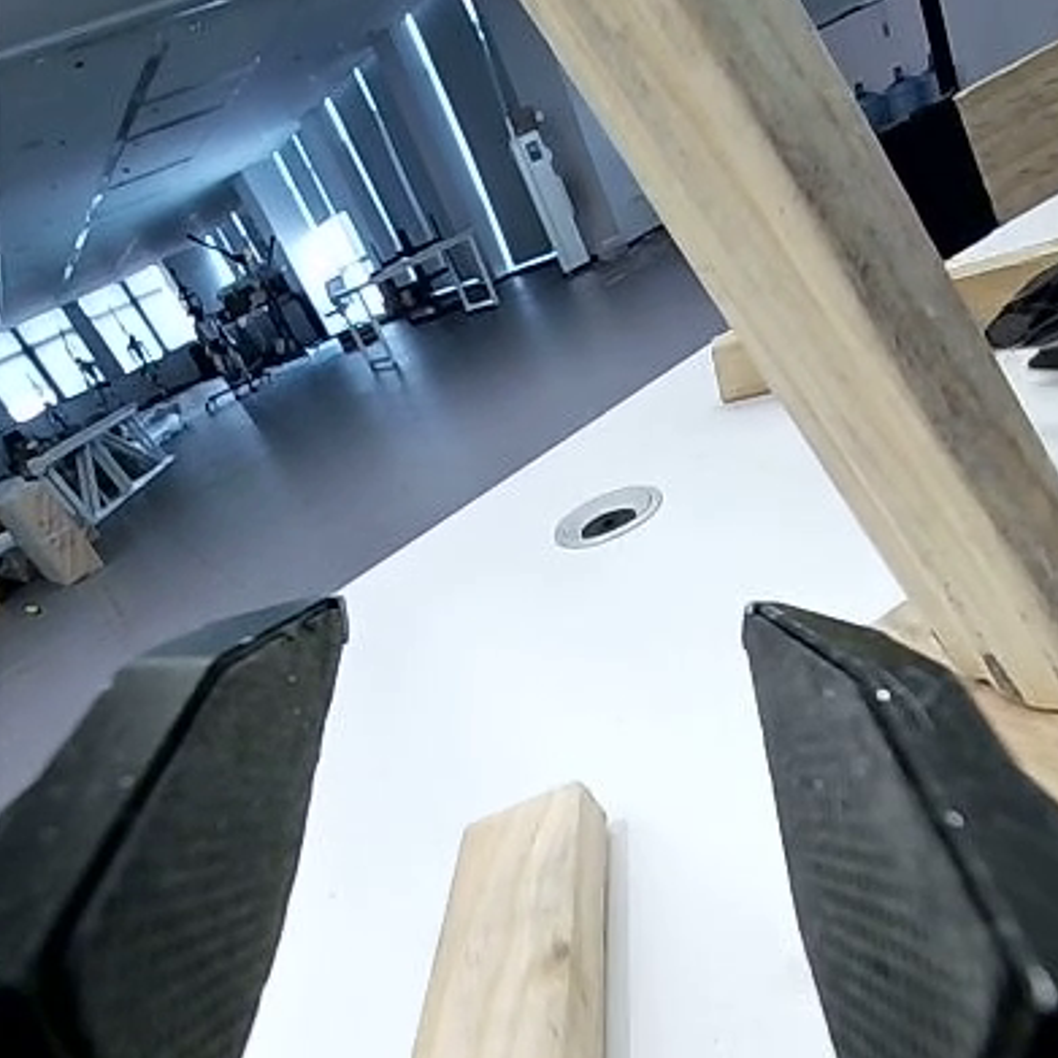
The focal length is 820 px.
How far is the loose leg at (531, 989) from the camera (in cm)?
18.0
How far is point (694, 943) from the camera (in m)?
0.201
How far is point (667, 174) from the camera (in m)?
0.133
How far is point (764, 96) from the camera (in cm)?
12.2
